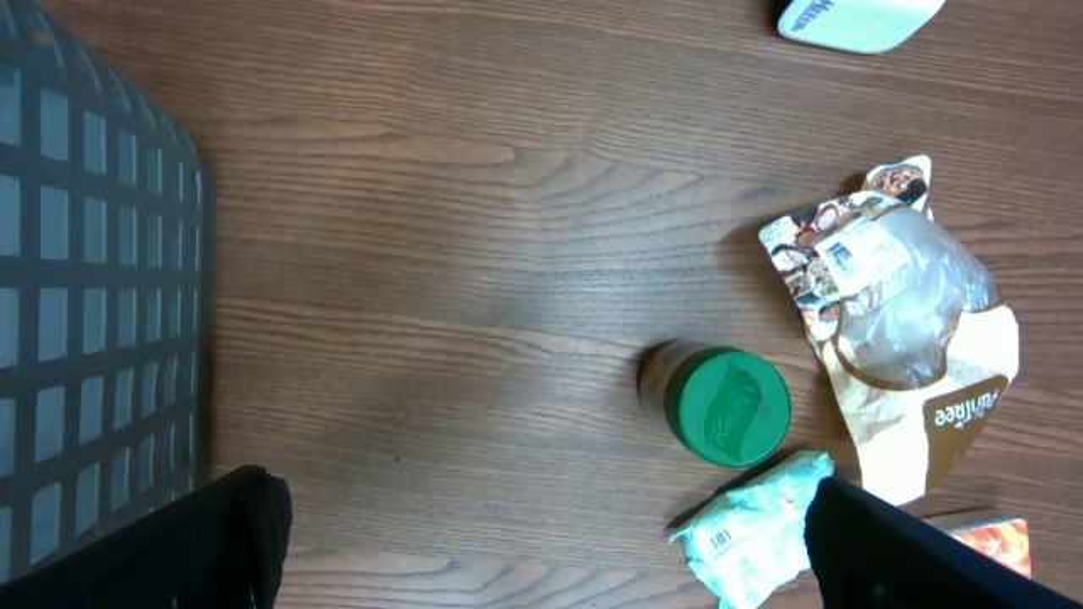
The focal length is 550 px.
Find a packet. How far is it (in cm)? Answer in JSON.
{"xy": [911, 330], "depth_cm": 35.9}
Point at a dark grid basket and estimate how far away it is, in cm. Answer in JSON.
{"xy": [107, 193], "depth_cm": 22.2}
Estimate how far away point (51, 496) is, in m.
0.197
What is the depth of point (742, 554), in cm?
37.1
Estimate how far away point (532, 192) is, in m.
0.374
